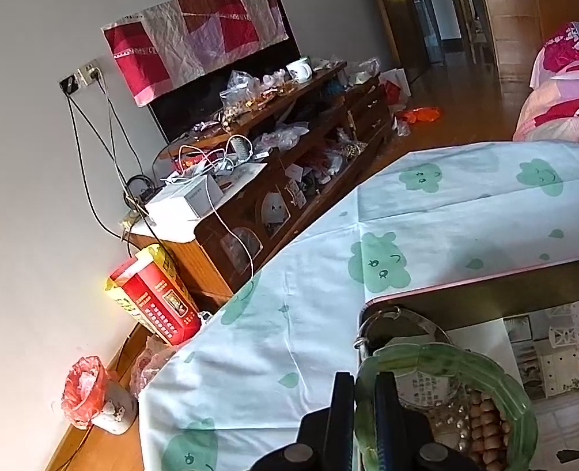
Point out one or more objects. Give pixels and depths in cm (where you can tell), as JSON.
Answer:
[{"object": "green jade bangle", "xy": [477, 363]}, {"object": "shallow gold-lined tin", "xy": [546, 278], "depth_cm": 16.1}, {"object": "silver bangle", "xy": [397, 321]}, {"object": "red carton", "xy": [154, 304], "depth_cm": 115.5}]

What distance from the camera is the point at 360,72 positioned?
1.681 metres

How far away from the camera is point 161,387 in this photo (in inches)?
10.26

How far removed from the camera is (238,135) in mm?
1093

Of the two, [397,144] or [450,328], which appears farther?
[397,144]

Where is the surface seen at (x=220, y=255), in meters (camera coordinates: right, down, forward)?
(-0.217, 0.057, 1.104)

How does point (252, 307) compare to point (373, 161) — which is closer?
point (252, 307)

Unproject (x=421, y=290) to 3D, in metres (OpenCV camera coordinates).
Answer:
(0.071, 0.029, 0.180)

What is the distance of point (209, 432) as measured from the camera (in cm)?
20.1

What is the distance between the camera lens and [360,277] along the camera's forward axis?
267mm

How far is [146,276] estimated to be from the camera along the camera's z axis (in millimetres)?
1135

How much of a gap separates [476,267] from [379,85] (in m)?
1.827

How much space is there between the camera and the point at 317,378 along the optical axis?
0.210 meters

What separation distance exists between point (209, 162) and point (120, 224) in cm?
42.5

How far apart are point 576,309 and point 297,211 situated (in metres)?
1.248

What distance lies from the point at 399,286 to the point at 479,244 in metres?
0.074

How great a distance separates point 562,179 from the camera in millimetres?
258

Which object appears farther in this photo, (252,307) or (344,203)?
(344,203)
